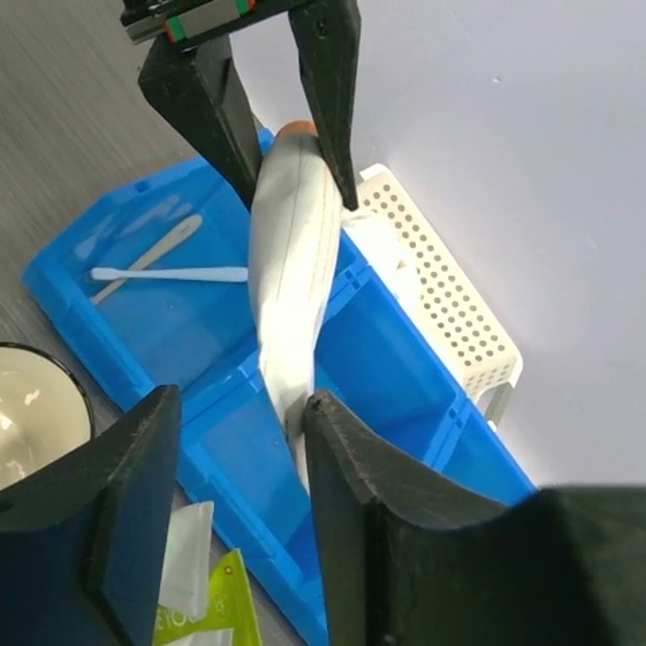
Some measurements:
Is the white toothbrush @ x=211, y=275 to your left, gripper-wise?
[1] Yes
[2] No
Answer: [1]
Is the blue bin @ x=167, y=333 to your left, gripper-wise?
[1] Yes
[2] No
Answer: [1]
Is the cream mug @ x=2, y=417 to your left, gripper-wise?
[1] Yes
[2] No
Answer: [1]
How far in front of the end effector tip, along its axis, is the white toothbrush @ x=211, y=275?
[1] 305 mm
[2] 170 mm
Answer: [1]
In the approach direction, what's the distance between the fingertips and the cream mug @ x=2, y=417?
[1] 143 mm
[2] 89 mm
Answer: [2]
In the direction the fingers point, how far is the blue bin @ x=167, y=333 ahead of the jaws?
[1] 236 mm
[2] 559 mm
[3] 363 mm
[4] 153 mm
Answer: [1]
